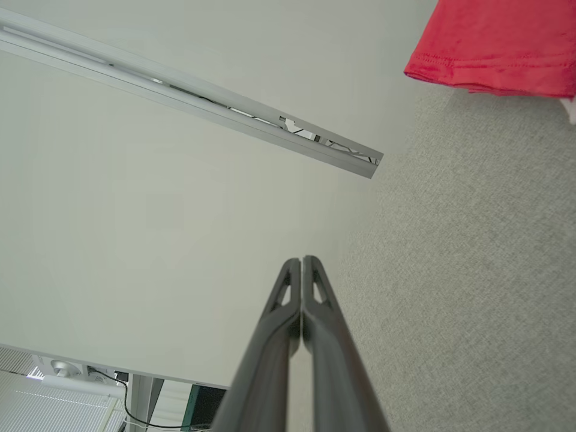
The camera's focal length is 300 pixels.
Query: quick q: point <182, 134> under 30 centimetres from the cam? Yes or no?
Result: No.
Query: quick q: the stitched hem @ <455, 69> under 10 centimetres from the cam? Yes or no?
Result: No.
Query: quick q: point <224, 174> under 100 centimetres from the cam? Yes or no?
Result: Yes.
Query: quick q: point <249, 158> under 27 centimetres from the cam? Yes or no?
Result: No.
